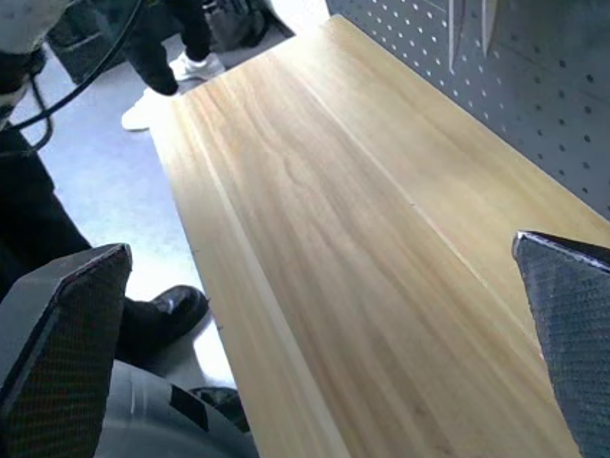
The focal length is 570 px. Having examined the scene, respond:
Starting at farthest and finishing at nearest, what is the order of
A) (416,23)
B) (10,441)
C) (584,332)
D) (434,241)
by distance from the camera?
(416,23) → (434,241) → (584,332) → (10,441)

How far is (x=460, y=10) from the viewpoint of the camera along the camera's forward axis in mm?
456

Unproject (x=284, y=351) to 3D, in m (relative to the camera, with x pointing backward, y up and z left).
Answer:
(-0.413, -0.089, 0.015)

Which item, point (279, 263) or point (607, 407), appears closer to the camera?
point (607, 407)

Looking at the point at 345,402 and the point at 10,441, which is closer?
the point at 10,441

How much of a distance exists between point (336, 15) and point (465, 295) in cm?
49.4

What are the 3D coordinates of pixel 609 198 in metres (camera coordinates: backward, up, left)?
(-0.401, 0.021, -0.211)

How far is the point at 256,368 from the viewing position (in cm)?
41.1

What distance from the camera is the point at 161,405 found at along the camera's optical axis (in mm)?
537

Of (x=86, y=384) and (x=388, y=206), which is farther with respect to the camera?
(x=388, y=206)

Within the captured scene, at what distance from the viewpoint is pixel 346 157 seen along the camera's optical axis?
0.541m

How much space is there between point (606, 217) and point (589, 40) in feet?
0.442

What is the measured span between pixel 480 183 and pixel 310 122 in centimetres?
20.2

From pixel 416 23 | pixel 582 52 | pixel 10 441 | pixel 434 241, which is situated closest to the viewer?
pixel 10 441

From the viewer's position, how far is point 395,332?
0.397 m

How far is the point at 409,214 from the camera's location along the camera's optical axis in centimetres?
46.9

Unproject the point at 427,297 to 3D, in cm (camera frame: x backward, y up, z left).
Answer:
(-40.8, -4.9, -8.7)

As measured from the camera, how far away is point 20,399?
61 millimetres

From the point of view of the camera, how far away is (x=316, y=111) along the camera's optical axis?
0.608 m

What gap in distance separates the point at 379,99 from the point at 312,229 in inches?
7.14

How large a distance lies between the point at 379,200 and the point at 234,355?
18.0 cm

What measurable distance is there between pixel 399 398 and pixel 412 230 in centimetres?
14.4

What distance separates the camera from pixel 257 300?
0.453 m
